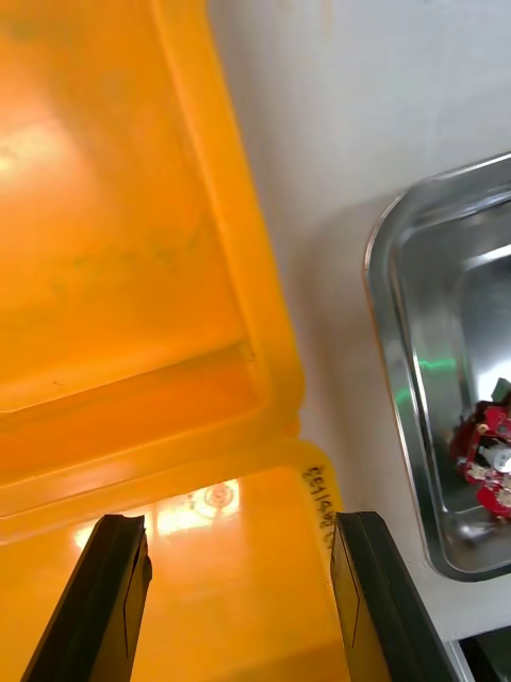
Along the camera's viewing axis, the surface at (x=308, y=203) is 21.3 centimeters out.
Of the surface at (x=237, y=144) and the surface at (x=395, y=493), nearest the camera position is the surface at (x=237, y=144).
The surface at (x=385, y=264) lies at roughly 19.8 centimeters from the camera.
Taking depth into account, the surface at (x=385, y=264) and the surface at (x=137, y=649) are 32.5 centimeters apart.
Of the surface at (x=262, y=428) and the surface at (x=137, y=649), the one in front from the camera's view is the surface at (x=262, y=428).
